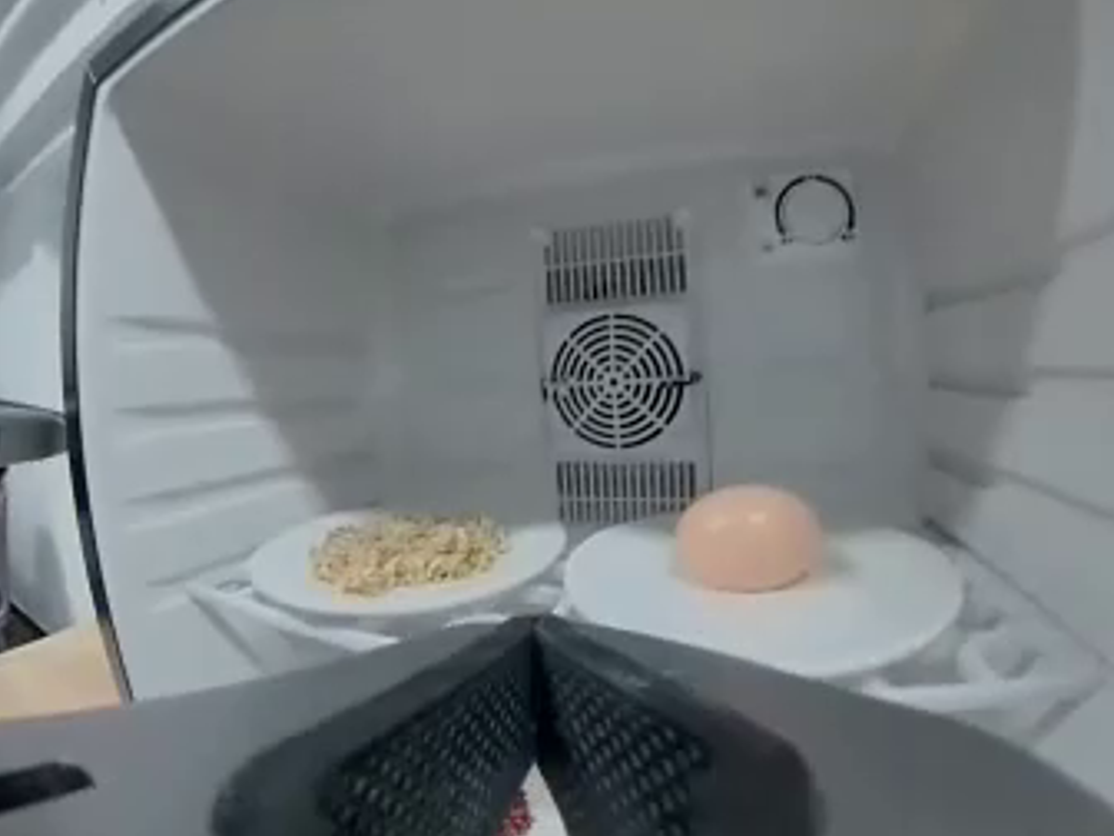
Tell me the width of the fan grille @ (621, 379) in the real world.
~8.1 cm

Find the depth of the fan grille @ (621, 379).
~30.1 cm

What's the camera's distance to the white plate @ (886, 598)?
~16.4 cm

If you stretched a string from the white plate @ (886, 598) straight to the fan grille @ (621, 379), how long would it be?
~18.3 cm

